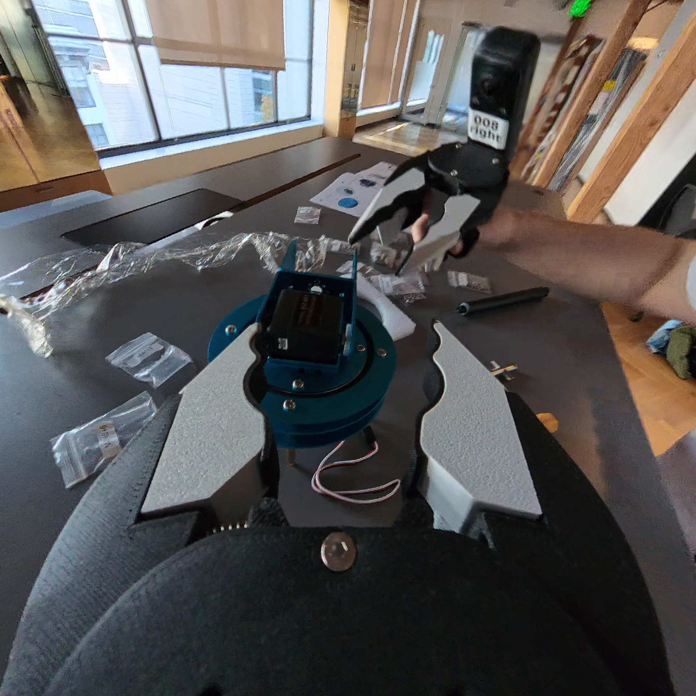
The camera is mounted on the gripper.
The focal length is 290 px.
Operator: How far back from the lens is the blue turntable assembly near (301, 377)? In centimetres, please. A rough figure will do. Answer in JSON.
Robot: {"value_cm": 17}
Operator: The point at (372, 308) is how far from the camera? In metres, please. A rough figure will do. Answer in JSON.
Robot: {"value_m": 0.35}
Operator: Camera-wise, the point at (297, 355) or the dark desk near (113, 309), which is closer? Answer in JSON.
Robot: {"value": "point at (297, 355)"}
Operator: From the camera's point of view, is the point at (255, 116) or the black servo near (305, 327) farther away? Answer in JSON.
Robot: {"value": "point at (255, 116)"}
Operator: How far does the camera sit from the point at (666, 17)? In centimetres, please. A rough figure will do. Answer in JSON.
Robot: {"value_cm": 437}
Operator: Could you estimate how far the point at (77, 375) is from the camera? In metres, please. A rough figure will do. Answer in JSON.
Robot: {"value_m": 0.24}
